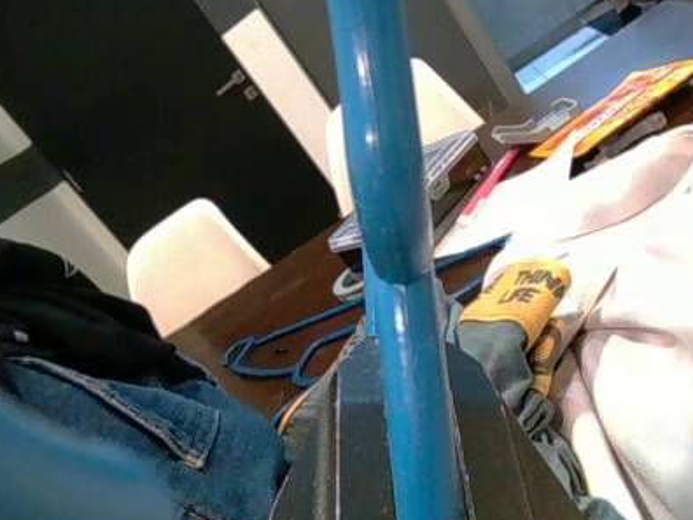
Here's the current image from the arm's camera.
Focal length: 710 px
Query: Does the blue bar at (382,177) lie beyond 10cm of the camera?
Result: no
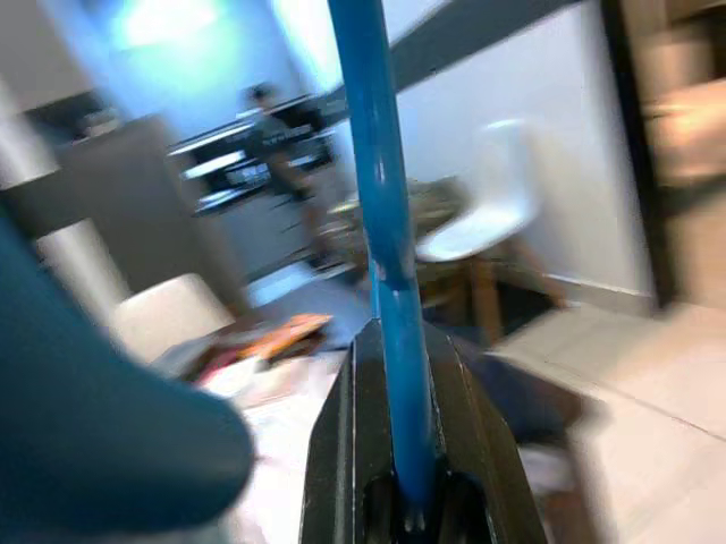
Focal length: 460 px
Query: Does pixel (289,399) lie beyond 90cm of the camera?
Result: no
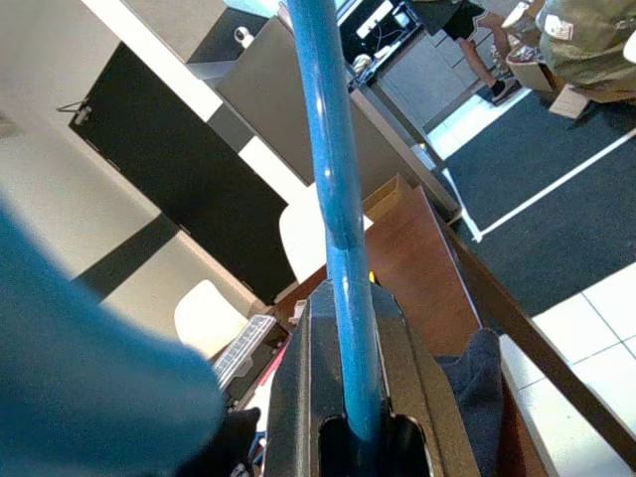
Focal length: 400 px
Query: Does pixel (478,356) lie beyond 50cm of the camera?
Result: no
